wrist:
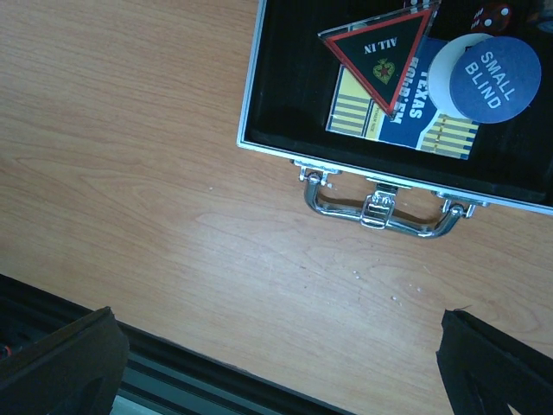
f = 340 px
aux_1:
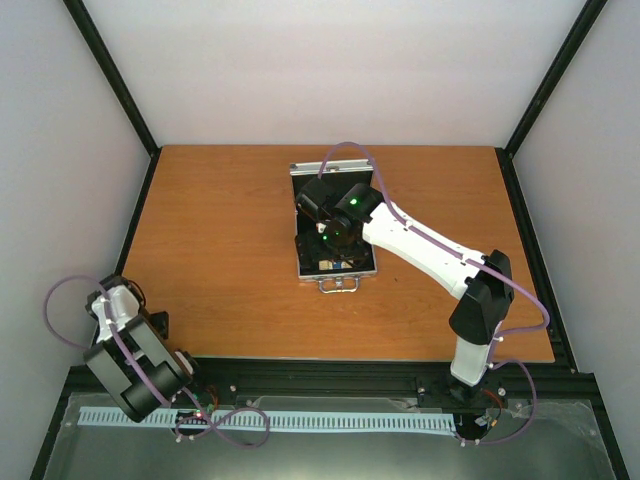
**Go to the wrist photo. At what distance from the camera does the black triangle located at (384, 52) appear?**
The camera is separated from the black triangle located at (384, 52) by 201 millimeters.

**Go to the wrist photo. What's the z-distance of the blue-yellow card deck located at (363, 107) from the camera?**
The estimated depth of the blue-yellow card deck located at (363, 107) from the camera is 214 millimeters.

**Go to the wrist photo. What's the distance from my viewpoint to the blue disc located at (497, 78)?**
In camera coordinates, the blue disc located at (497, 78) has a depth of 189 millimeters.

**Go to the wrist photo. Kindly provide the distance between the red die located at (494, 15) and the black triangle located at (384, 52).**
Going straight from the red die located at (494, 15) to the black triangle located at (384, 52) covers 64 millimeters.

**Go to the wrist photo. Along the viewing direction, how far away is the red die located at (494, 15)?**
The camera is separated from the red die located at (494, 15) by 193 millimeters.

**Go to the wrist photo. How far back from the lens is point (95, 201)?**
Point (95, 201) lies at roughly 295 millimeters from the camera.

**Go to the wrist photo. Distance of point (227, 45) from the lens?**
The z-distance from the camera to point (227, 45) is 245 millimeters.

